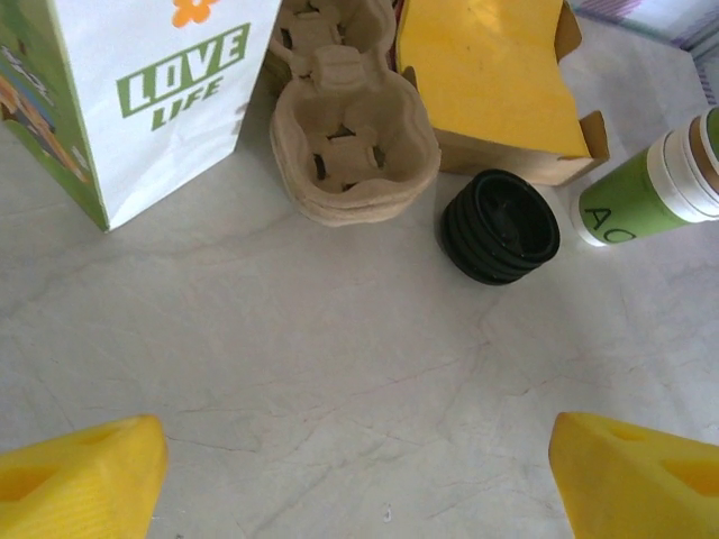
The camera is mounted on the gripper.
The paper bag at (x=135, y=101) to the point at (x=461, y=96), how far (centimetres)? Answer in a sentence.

Going straight from the paper bag at (x=135, y=101) to the point at (x=461, y=96) covers 29.5cm.

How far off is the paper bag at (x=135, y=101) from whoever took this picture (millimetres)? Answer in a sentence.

Along the camera's viewing axis, the paper bag at (x=135, y=101) is 197mm out.

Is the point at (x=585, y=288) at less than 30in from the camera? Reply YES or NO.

YES

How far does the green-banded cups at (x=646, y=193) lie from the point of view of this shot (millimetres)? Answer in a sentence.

The green-banded cups at (x=646, y=193) sits 380mm from the camera.

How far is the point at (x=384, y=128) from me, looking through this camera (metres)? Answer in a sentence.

Along the camera's viewing axis, the point at (x=384, y=128) is 0.329m out.

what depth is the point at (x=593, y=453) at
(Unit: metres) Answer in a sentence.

In this image, the depth of the point at (x=593, y=453) is roughly 0.078m.

